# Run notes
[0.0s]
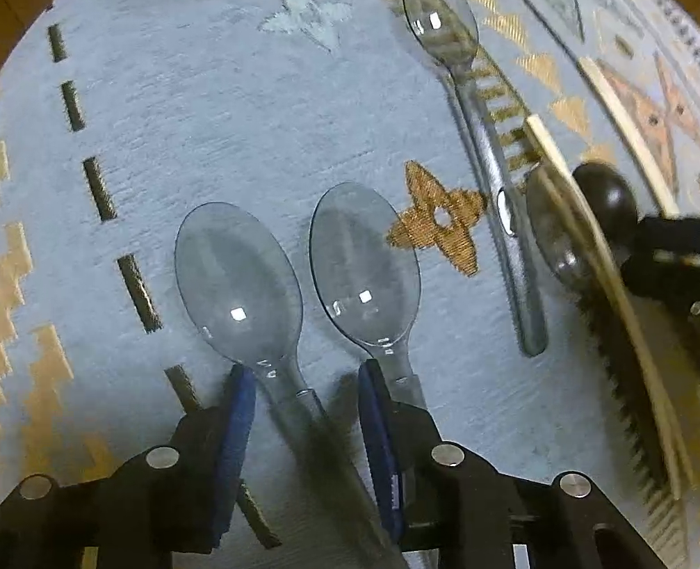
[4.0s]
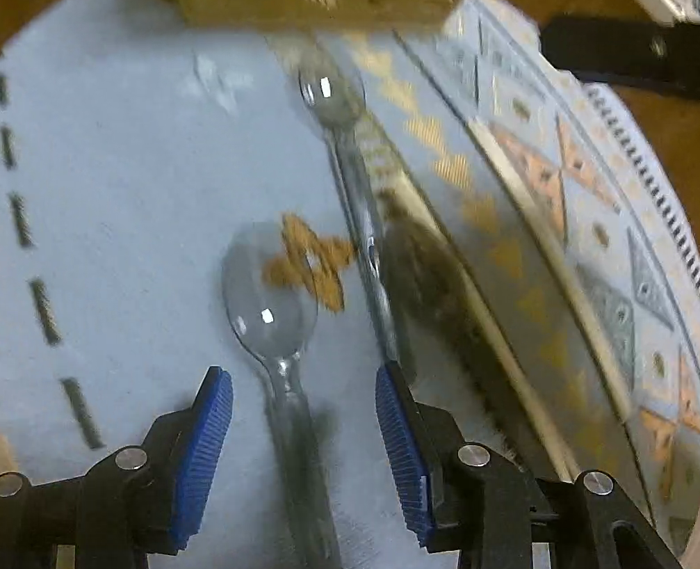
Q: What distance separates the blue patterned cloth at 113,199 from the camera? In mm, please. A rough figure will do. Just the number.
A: 147
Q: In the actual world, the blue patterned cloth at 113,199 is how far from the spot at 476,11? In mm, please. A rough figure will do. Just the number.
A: 319
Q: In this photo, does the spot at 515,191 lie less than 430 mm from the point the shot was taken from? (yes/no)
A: Yes
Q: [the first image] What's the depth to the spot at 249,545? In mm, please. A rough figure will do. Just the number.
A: 116
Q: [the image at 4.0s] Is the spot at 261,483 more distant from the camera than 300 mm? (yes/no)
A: No
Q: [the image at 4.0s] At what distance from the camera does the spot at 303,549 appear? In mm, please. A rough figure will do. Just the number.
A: 130
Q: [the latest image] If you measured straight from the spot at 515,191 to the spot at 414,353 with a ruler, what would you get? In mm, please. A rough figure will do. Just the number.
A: 117
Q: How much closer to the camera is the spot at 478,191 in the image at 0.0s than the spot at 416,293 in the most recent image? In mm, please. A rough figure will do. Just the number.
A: 26
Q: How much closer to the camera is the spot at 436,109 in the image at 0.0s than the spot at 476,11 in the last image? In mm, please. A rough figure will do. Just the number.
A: 141
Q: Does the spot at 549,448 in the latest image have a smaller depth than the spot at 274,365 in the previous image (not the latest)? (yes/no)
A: No
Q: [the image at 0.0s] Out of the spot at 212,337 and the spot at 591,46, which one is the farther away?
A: spot at 591,46
